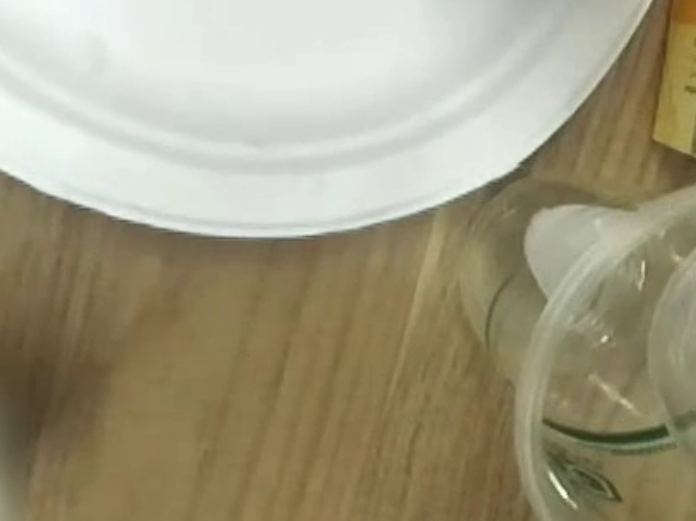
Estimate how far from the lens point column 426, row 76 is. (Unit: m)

0.334 m

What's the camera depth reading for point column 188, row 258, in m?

0.339 m

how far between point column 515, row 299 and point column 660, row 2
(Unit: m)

0.095 m

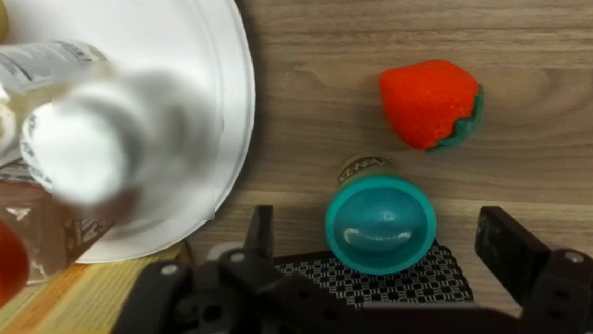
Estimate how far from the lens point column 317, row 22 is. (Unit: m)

0.197 m

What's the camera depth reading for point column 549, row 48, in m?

0.192 m

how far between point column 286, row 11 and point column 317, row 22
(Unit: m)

0.017 m

